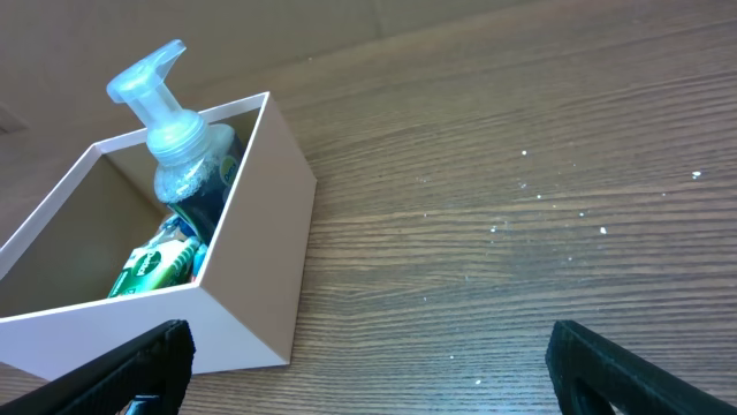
**Determine the left-right offset of the pump bottle at (179, 145) from the fingertips. (in centimetres) Roughly is fine. Write numbers in words.**
left thirteen centimetres

